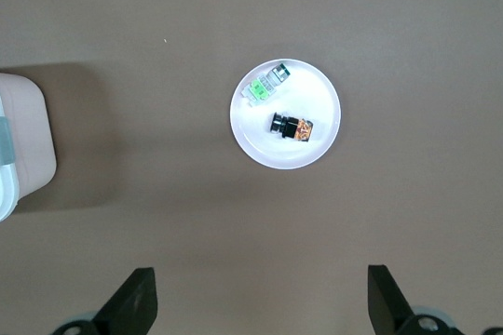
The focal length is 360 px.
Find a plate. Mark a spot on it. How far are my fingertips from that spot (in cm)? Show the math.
Where the fingertips would meet: at (261, 273), depth ≈ 16.4 cm
Plate: at (306, 96), depth ≈ 61.3 cm
Forward = object depth - fingertip depth = 61.3 - 16.4 = 44.9 cm
Right of the fingertips ≈ 4.7 cm
Down from the fingertips ≈ -13.7 cm
Distance = sqrt(forward^2 + right^2 + down^2) = sqrt(44.9^2 + 4.7^2 + (-13.7)^2) = 47.2 cm
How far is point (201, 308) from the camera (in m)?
0.681
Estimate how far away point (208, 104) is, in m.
0.622
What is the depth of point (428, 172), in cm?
63.4
